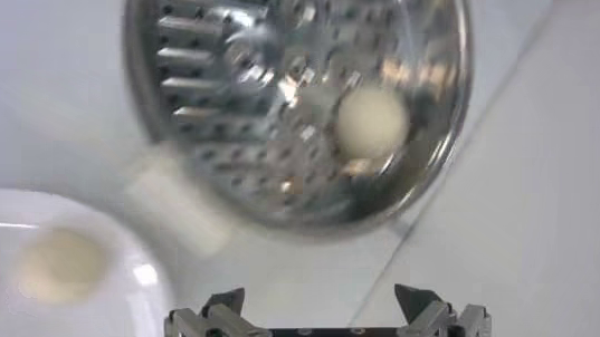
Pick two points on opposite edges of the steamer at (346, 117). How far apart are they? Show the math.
True size ≈ 28.1 cm
Endpoints: (140, 117), (464, 117)
Size in the image = 464 - 140 = 324 px
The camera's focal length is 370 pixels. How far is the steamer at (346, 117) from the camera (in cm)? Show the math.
Distance = focal length × true size / size in the image = 370 × 28.1 / 324 = 32.1 cm
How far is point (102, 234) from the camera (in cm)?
40.3
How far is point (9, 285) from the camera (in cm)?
38.3
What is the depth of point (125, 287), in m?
0.429
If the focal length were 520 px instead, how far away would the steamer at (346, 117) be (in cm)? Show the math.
Distance = focal length × true size / size in the image = 520 × 28.1 / 324 = 45.1 cm
